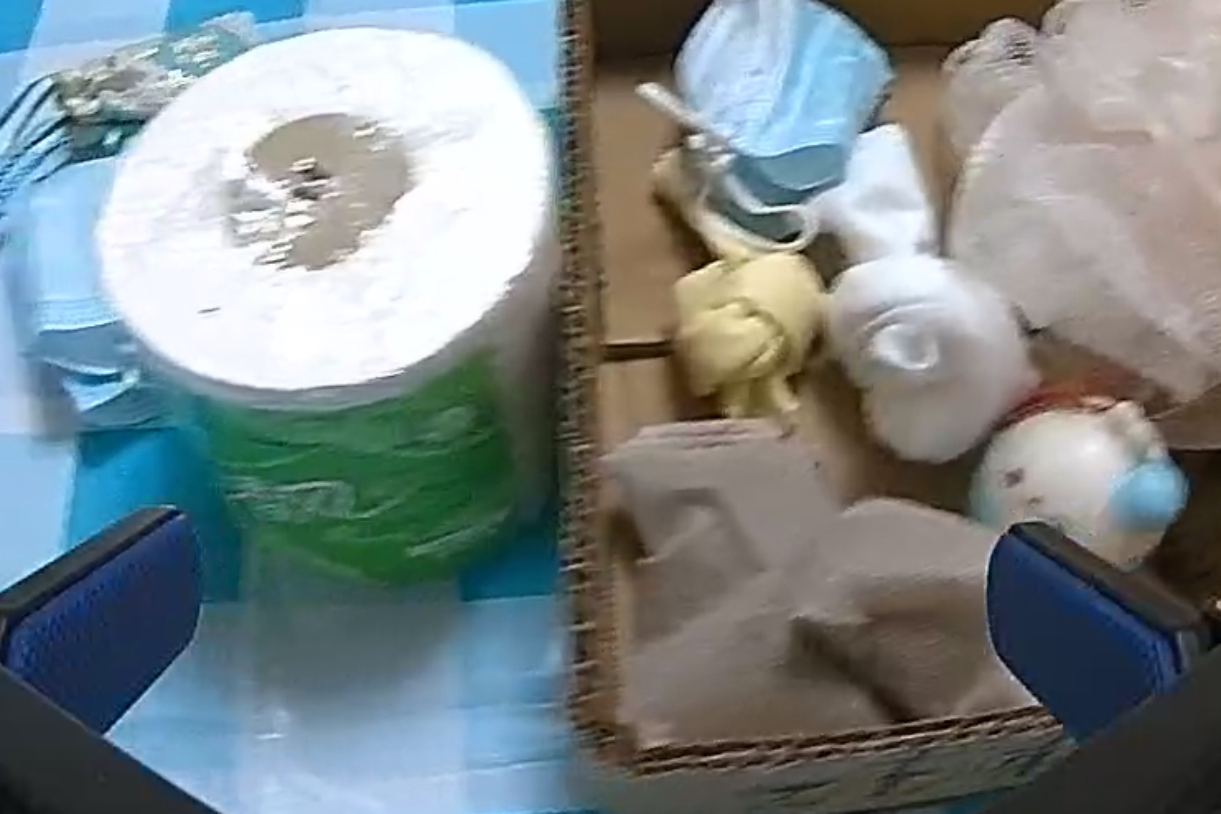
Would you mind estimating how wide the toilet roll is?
9.1 centimetres.
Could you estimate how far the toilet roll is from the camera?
24.5 centimetres.
